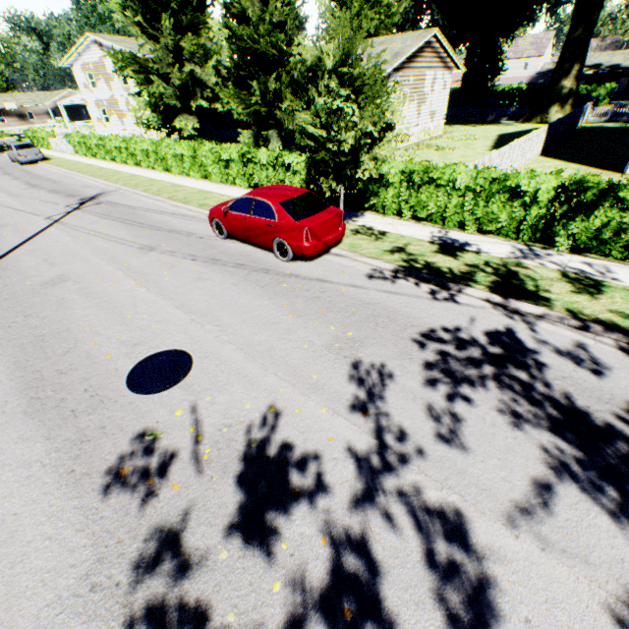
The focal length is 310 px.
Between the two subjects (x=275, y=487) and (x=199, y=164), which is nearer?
(x=275, y=487)

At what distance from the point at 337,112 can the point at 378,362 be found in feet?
21.0

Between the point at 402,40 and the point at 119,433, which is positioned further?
the point at 402,40

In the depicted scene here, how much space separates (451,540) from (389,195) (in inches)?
391

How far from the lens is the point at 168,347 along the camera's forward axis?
20.2ft

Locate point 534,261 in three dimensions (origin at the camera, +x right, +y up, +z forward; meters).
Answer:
(5.54, 1.33, 7.93)

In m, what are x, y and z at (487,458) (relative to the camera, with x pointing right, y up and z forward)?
(2.21, -1.83, 4.00)

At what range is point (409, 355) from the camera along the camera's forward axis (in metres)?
5.61

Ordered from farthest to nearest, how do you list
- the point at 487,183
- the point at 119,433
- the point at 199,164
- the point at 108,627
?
the point at 199,164
the point at 487,183
the point at 119,433
the point at 108,627

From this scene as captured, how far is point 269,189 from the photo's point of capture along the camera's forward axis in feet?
30.3

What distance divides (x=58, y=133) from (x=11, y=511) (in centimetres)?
7858

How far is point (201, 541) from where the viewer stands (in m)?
3.44

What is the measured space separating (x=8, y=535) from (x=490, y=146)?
27811 mm

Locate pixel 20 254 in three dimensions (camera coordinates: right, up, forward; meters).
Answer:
(-9.94, 2.04, 10.62)

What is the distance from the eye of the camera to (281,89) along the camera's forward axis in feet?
65.5

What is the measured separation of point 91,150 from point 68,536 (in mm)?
33334

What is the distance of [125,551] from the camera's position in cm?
341

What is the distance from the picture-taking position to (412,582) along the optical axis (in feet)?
10.0

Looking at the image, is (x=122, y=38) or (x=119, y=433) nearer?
(x=119, y=433)

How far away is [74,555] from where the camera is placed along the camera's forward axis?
3418 mm

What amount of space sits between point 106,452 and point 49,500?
2.40 feet

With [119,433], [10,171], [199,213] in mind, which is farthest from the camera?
[10,171]

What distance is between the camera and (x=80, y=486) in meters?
4.03
